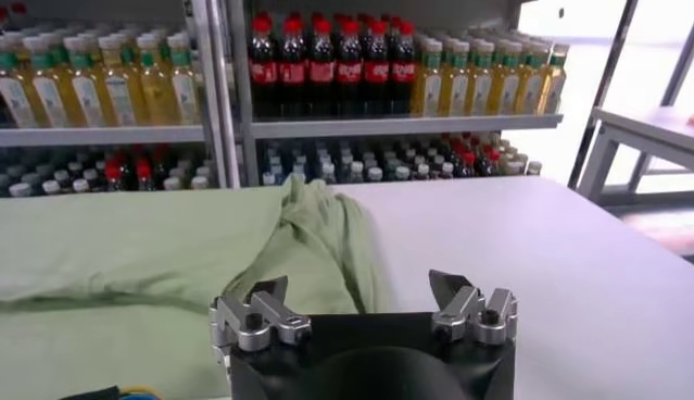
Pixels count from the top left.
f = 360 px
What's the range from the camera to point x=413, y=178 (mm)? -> 1066mm
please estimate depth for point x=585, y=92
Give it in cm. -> 169.0cm
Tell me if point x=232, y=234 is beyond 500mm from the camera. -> No
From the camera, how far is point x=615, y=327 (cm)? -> 25.5cm
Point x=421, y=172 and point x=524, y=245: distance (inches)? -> 27.8in
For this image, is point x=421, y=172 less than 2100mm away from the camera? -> Yes
